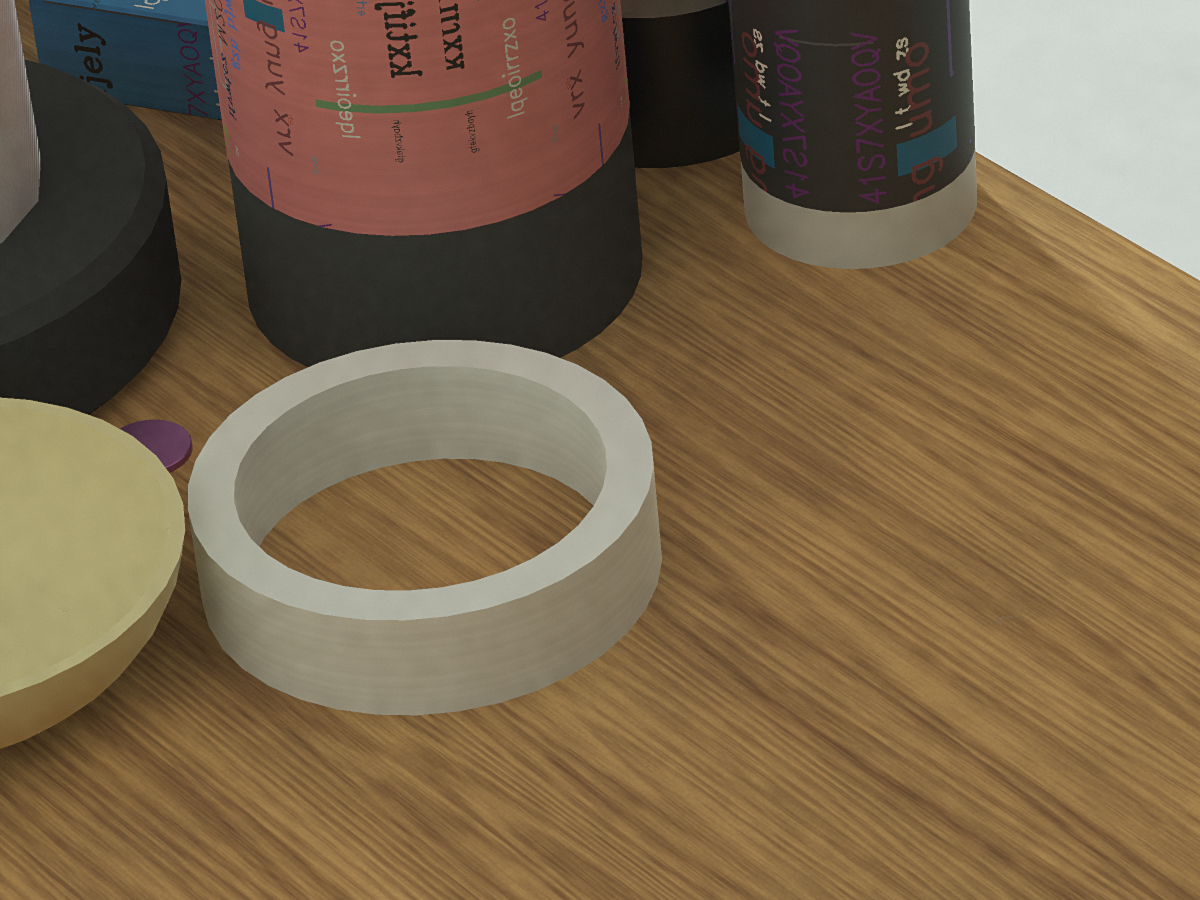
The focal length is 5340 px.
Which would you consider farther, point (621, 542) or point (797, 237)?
point (797, 237)

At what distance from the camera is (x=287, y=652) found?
1059mm

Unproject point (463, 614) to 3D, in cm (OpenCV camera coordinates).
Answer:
(-2.7, 3.2, 104.5)

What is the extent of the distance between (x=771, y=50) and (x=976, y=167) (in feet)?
0.249

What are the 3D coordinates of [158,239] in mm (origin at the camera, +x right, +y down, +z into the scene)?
(-95, -46, 1155)

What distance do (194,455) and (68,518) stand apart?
0.151 ft

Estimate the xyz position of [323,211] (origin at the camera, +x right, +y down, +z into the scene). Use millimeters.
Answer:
(-58, -50, 1126)

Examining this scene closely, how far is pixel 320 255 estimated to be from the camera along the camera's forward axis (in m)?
1.135

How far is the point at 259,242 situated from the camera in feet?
3.770

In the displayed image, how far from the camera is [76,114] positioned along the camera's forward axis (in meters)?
1.182

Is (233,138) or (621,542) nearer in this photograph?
(621,542)

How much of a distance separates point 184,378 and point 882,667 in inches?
7.32

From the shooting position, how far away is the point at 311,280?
1.141m

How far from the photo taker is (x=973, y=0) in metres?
2.642

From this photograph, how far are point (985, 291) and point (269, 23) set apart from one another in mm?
171

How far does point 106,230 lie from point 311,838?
174 millimetres

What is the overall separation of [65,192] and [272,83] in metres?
0.068

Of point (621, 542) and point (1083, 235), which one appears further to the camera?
point (1083, 235)

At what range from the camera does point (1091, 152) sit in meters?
2.524

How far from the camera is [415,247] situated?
3.694 ft

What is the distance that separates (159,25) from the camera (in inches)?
48.43
